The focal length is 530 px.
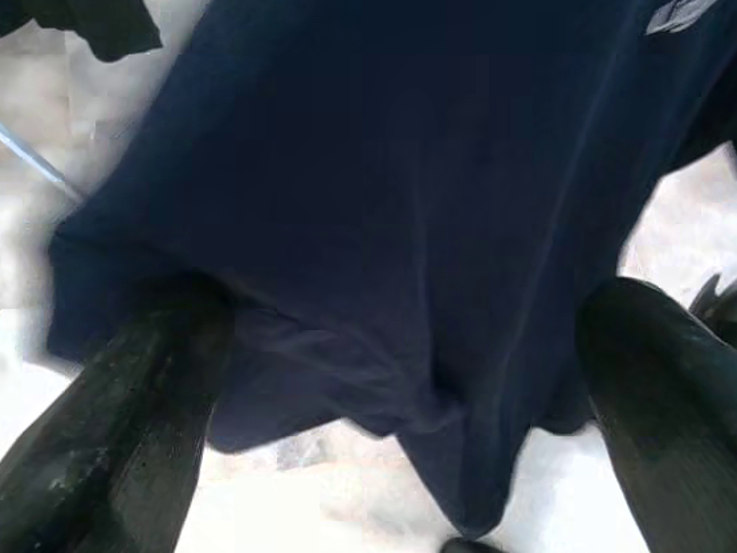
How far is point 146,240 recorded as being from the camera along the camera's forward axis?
81 millimetres

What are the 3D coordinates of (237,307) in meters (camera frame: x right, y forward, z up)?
(-0.024, 0.097, -0.006)

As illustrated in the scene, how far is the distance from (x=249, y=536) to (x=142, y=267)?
0.70 metres

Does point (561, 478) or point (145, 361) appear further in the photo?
point (561, 478)

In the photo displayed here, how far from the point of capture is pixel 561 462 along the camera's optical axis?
0.70 m

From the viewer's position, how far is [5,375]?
78.4cm

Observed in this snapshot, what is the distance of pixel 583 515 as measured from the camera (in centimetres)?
68.1

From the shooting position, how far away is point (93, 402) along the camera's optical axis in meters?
0.06

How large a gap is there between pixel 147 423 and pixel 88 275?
3.1 cm

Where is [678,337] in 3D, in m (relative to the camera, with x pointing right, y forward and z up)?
(0.046, 0.078, -0.009)

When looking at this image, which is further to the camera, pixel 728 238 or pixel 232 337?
pixel 728 238

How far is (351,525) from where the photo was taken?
0.68m

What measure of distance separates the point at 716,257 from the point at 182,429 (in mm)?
969

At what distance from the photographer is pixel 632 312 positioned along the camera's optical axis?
8.8 centimetres

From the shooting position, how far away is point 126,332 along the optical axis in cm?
7.7

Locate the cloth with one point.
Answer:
[402, 169]

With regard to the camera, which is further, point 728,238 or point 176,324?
point 728,238

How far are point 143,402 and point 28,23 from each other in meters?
1.00
